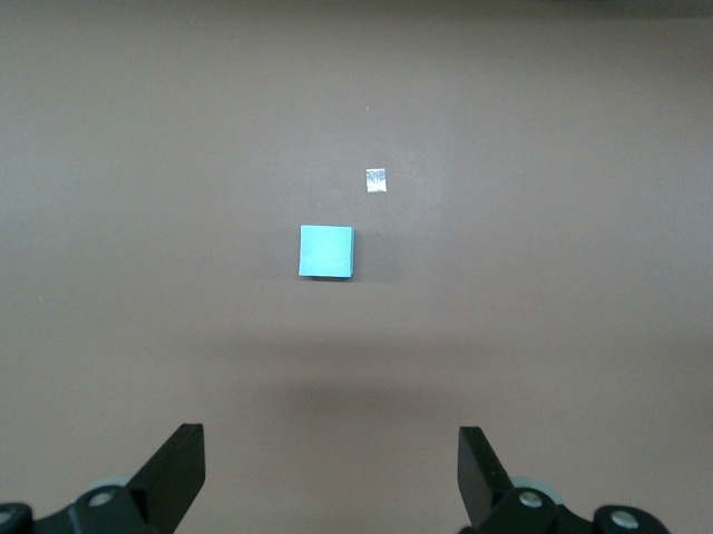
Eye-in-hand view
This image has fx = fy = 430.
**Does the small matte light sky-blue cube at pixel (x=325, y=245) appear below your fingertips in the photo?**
No.

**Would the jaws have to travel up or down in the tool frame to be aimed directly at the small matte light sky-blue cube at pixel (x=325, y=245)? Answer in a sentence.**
To aim directly at the small matte light sky-blue cube at pixel (x=325, y=245), the end effector must shift, in its own frame, up.

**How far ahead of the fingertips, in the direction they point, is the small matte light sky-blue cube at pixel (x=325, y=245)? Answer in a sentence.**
The approach depth from the fingertips to the small matte light sky-blue cube at pixel (x=325, y=245) is about 35.8 centimeters.

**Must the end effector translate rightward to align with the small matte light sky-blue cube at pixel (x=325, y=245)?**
No.

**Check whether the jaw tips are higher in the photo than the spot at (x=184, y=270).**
No.

